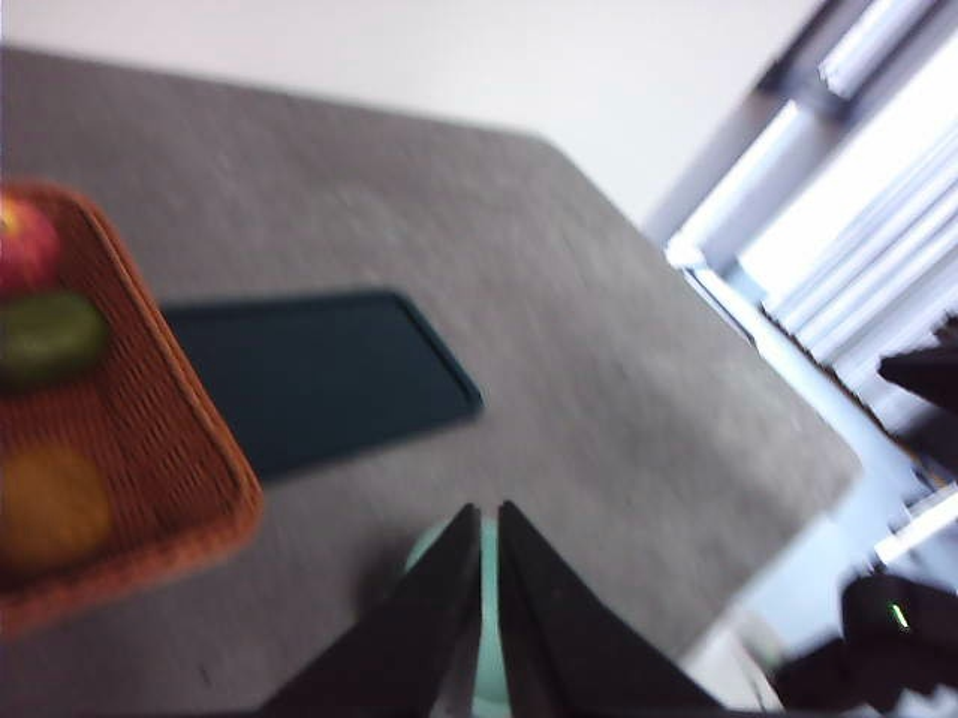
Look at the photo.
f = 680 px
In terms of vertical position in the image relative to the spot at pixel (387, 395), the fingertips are further down.
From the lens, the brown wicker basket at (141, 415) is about 0.400 meters away.
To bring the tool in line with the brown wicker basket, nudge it left.
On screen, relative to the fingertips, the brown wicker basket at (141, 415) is higher.
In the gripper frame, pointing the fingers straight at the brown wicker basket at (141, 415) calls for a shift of 0.205 meters to the left and 0.099 meters down.
